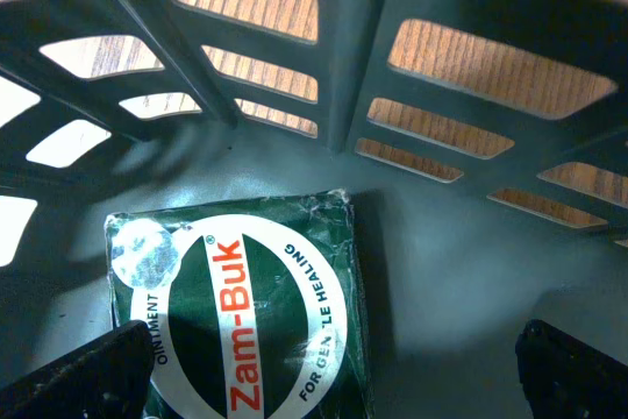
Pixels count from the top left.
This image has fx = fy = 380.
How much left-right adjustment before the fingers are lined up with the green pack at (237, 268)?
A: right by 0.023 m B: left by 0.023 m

B

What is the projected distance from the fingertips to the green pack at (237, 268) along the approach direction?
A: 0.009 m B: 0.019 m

A

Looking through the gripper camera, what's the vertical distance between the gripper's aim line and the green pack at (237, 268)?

up by 0.017 m

